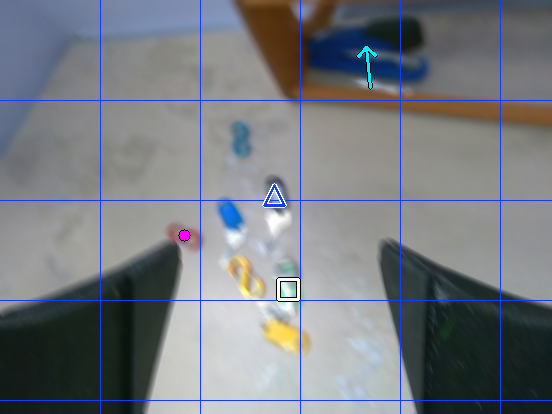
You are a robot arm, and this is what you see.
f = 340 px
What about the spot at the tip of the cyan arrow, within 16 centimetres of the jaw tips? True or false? False
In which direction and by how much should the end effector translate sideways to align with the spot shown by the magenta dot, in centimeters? Left 12.3 centimetres
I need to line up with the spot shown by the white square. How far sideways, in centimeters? Right 0.8 centimetres
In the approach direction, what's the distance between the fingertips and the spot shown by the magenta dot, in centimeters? 16.6 centimetres
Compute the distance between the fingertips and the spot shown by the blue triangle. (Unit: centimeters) 26.0 centimetres
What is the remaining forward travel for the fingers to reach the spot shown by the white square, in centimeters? 8.0 centimetres
